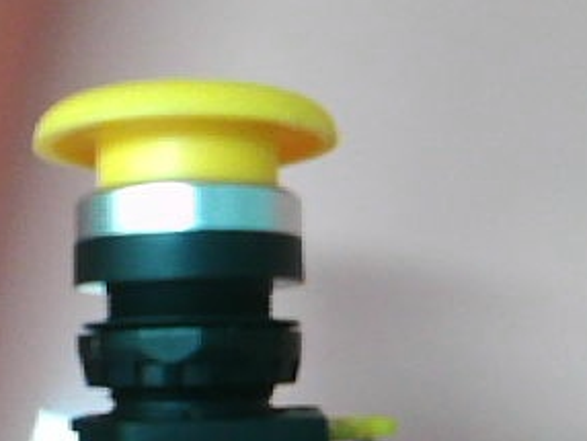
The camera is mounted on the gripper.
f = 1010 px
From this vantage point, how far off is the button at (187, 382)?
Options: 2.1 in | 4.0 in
4.0 in
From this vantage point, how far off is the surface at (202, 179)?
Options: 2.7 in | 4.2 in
4.2 in
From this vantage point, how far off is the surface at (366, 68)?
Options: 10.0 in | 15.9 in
10.0 in
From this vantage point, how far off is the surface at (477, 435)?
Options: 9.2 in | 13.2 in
9.2 in
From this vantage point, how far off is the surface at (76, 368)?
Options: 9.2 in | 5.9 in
9.2 in
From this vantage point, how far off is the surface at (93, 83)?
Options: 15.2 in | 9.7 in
9.7 in
